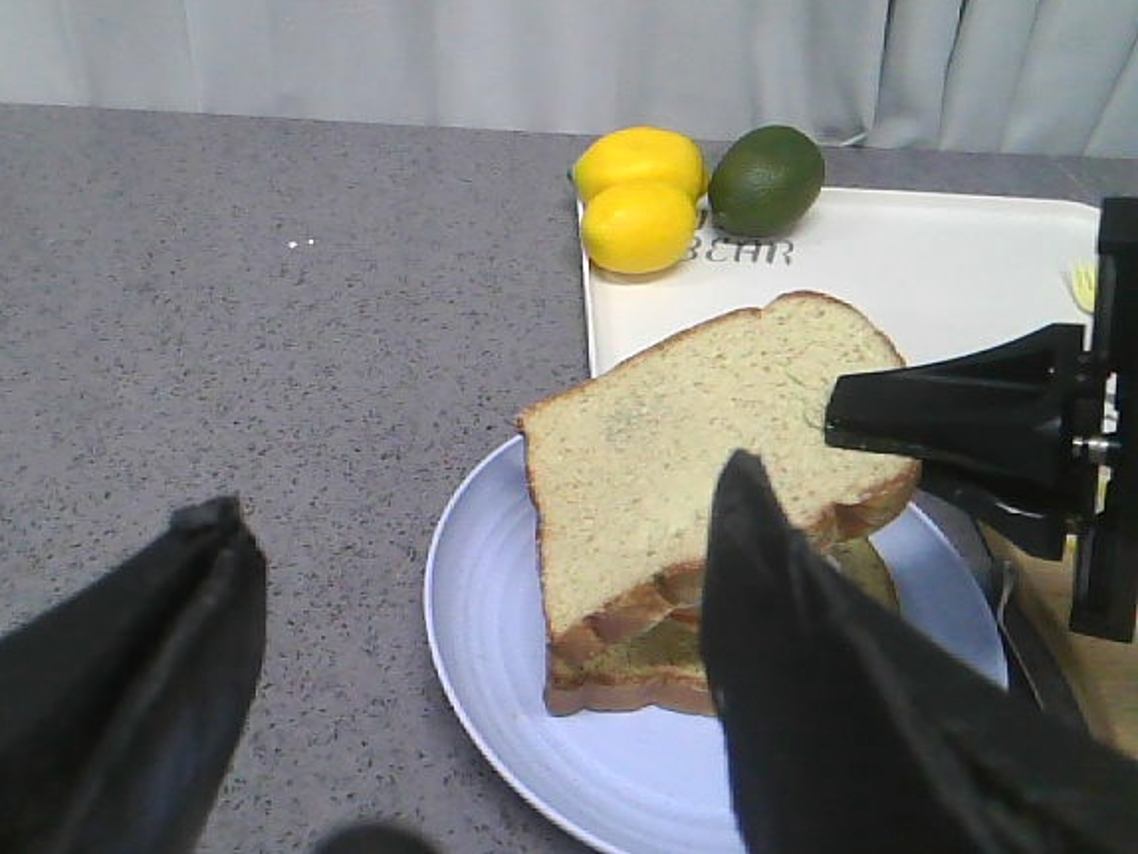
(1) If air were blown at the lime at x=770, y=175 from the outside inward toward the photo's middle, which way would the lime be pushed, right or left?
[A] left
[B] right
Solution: [A] left
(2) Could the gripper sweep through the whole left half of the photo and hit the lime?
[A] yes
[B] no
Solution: [B] no
